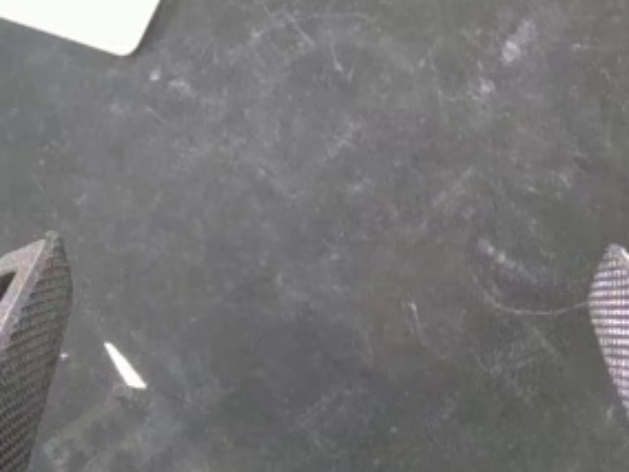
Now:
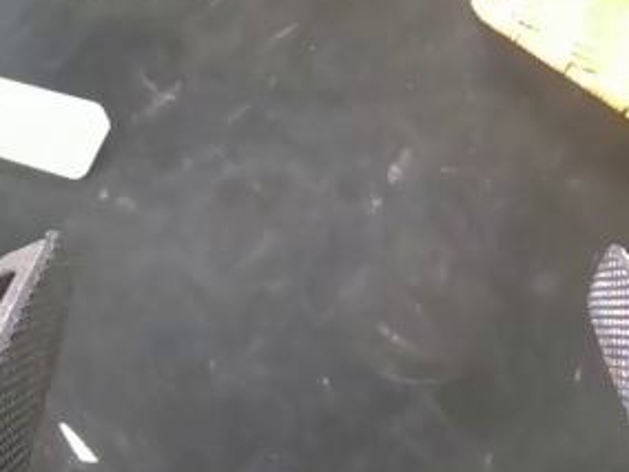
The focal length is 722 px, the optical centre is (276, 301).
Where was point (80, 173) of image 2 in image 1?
[129, 49]
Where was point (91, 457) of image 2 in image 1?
[139, 382]
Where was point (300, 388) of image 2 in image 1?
[382, 313]
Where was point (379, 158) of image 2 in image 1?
[492, 31]
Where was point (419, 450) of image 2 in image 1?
[524, 395]
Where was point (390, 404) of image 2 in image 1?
[492, 337]
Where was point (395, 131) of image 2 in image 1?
out of view
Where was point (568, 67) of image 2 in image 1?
out of view
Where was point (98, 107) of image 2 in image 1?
out of view
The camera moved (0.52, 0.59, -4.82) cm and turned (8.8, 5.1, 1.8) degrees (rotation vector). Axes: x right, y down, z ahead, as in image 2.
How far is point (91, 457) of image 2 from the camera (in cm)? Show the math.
Same point in image 1: (139, 382)
Lens distortion: small
Corrected for the turn = (139, 382) rotated by (-8.8, -5.1, -1.8) degrees = (70, 506)
Shift in y = 506 − 457 = 49 px
Pixels from centre = 506 − 301 = 205 px
Depth = (focal length × move down − pixels from centre × move ahead) / shift = (722 × 0.59 − 205 × (-4.82)) / 49 = (425.98 − (-988.1)) / 49 = 1414.08 / 49 = 28.9 cm
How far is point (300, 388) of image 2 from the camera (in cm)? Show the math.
Same point in image 1: (382, 313)
Lens distortion: small
Corrected for the turn = (382, 313) rotated by (-8.8, -5.1, -1.8) degrees = (320, 422)
Shift in y = 422 − 388 = 34 px
Pixels from centre = 422 − 301 = 121 px
Depth = (focal length × move down − pixels from centre × move ahead) / shift = (722 × 0.59 − 121 × (-4.82)) / 34 = (425.98 − (-583.22)) / 34 = 1009.2 / 34 = 29.7 cm
